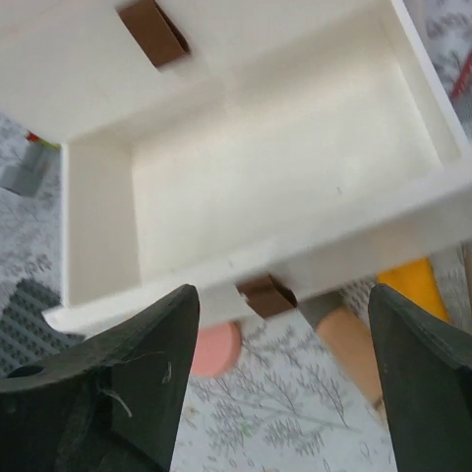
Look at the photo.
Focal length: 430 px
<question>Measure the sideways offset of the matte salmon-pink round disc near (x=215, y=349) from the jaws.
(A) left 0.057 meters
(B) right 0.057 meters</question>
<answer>(A) left 0.057 meters</answer>
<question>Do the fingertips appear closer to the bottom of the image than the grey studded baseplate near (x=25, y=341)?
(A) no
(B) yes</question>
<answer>(A) no</answer>
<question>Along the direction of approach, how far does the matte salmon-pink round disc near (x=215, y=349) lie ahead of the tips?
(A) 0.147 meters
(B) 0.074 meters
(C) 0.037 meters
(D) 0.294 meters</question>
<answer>(B) 0.074 meters</answer>
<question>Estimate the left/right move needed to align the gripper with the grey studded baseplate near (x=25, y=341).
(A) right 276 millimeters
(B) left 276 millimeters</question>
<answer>(B) left 276 millimeters</answer>
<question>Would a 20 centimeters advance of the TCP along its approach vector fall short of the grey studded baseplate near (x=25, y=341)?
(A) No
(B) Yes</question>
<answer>(A) No</answer>
